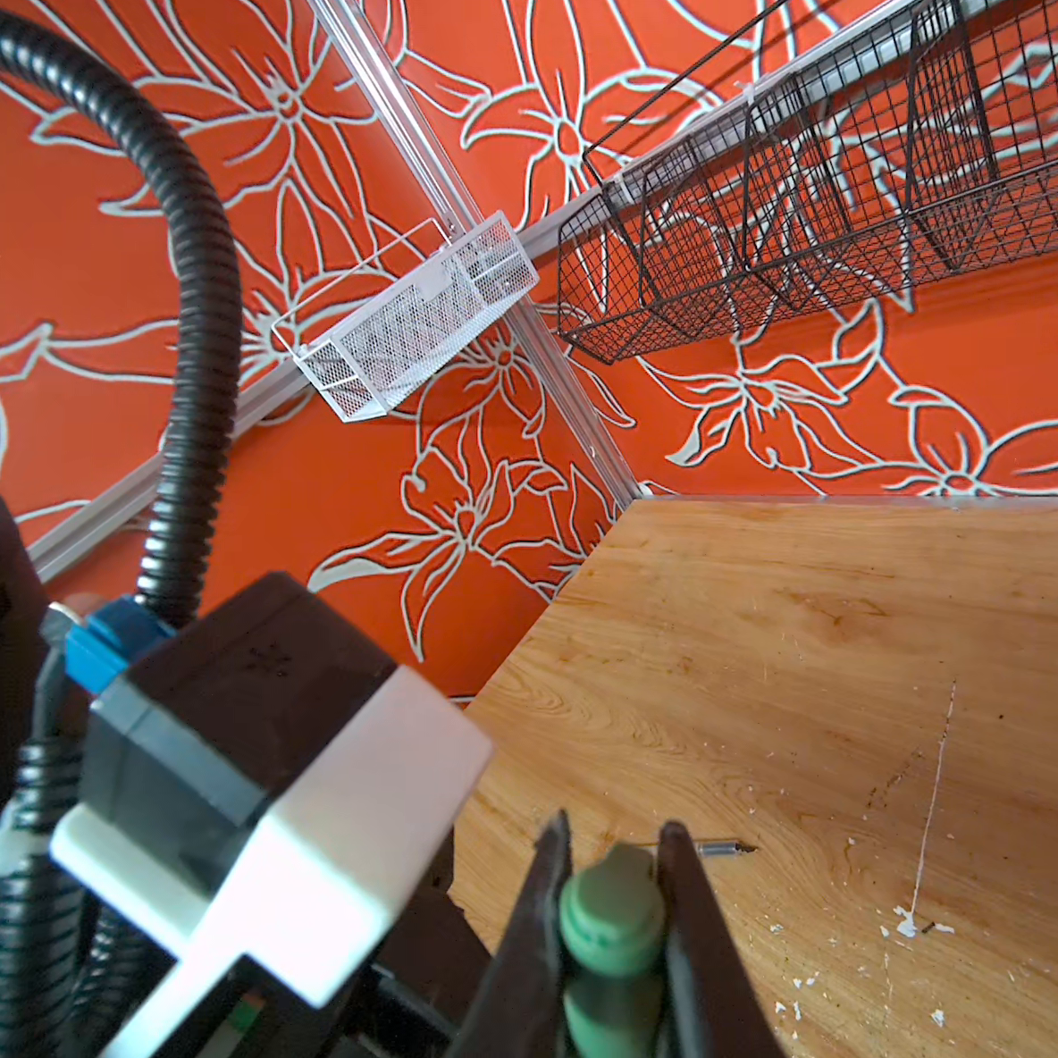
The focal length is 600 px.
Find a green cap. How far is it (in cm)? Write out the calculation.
Pixel: (613, 903)
Endpoints: (561, 913), (664, 907)
Span in the image = √((664 - 561)² + (913 - 907)²) = 103 px
Physical span ≈ 1.2 cm
Distance = focal length × physical span / span in the image = 600 × 1.2 / 103 = 7.0 cm
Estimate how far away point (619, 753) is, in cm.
59.0
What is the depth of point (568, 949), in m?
0.07
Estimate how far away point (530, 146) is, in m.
0.66
